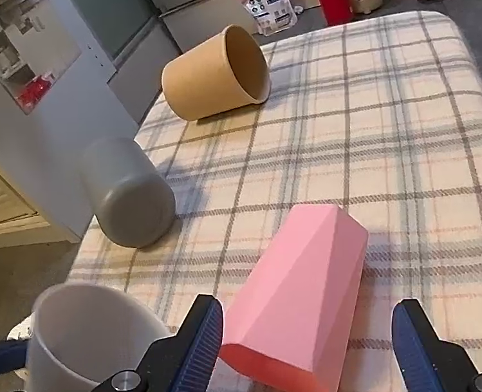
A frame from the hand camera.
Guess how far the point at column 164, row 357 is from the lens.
91 millimeters
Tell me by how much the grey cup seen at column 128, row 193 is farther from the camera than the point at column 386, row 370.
119 millimeters
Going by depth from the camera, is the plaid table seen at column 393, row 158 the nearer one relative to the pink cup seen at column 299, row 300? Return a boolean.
False
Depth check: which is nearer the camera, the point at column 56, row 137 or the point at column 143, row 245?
The point at column 143, row 245
